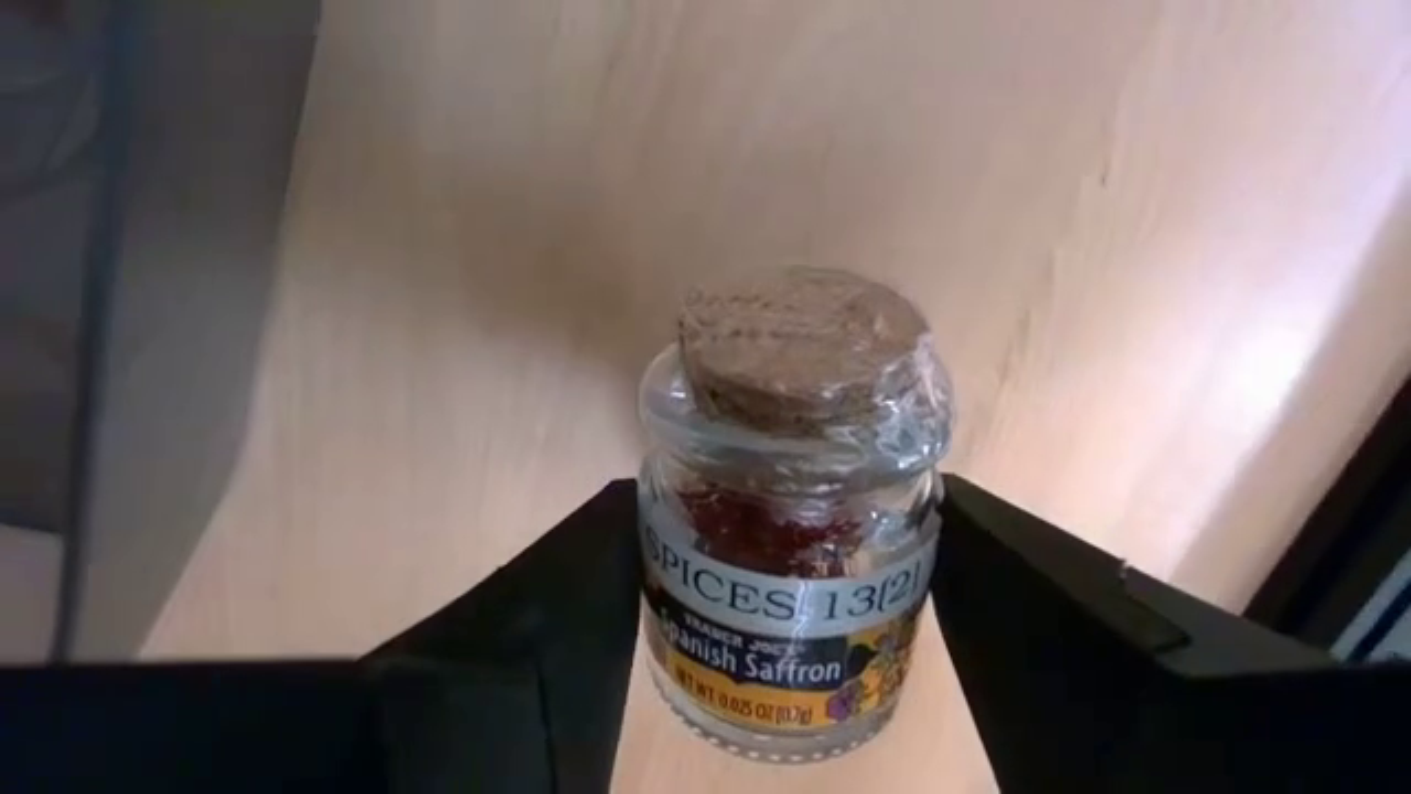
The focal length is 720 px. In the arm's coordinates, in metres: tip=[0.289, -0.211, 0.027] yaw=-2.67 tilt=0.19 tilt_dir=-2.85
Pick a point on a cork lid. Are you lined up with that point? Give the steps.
Cork lid: at (805, 342)
Going straight down, the gripper lands at: (770, 519)
Error right in the image ≈ 0.000 m
Error up in the image ≈ 0.033 m
Image right, in the arm's axes = (cos(yaw), sin(yaw)) = (cos(-2.67), sin(-2.67)) = (-0.891, -0.454)
Image up, in the arm's axes = (-sin(yaw), cos(yaw)) = (0.454, -0.891)
Move = error right × image right + error up × image up = 0.000 × (-0.891, -0.454) + 0.033 × (0.454, -0.891) = (0.015, -0.029) m
Goal = tip + move = (0.289, -0.211) + (0.015, -0.029) = (0.304, -0.240) m
Length of the move = √(0.015² + (-0.029)²) = 0.033 m
Lined up (within 0.02 m)? 0.033 ≥ 0.02, so no
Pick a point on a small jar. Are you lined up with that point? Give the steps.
Small jar: at (796, 389)
Going straight down, the gripper lands at: (770, 519)
Error right in the image ≈ -0.004 m
Error up in the image ≈ 0.029 m
Image right, in the arm's axes = (cos(yaw), sin(yaw)) = (cos(-2.67), sin(-2.67)) = (-0.891, -0.454)
Image up, in the arm's axes = (-sin(yaw), cos(yaw)) = (0.454, -0.891)
Move = error right × image right + error up × image up = -0.004 × (-0.891, -0.454) + 0.029 × (0.454, -0.891) = (0.017, -0.024) m
Goal = tip + move = (0.289, -0.211) + (0.017, -0.024) = (0.306, -0.235) m
Length of the move = √(0.017² + (-0.024)²) = 0.029 m
Lined up (within 0.02 m)? 0.029 ≥ 0.02, so no
